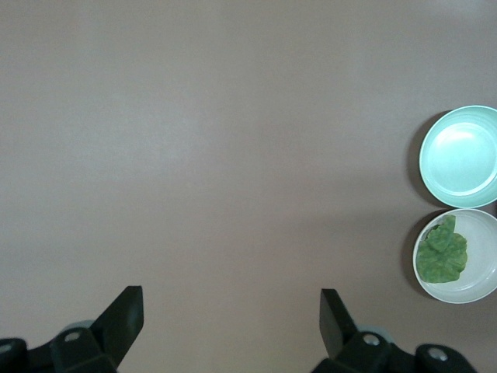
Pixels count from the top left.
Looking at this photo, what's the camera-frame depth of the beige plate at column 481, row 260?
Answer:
24.4 inches
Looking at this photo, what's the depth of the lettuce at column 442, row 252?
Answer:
24.0 inches
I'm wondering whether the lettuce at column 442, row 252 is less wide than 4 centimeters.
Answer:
nope
